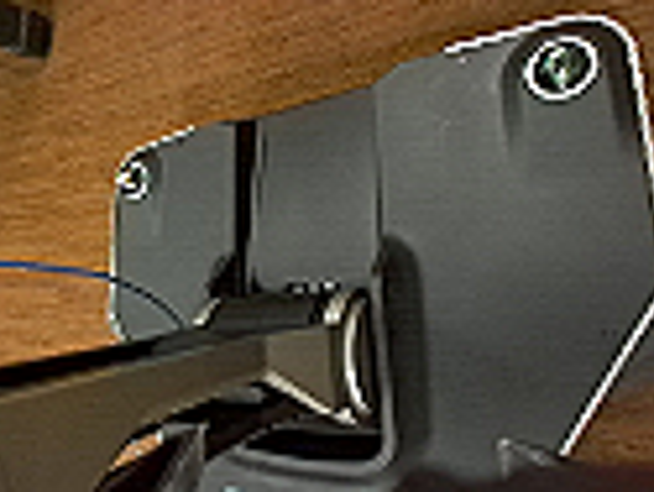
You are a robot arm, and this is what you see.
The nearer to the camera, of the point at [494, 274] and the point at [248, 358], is the point at [248, 358].
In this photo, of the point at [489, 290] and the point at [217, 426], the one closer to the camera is the point at [217, 426].
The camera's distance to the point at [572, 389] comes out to 0.401m.
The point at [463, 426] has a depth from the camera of 0.430m.
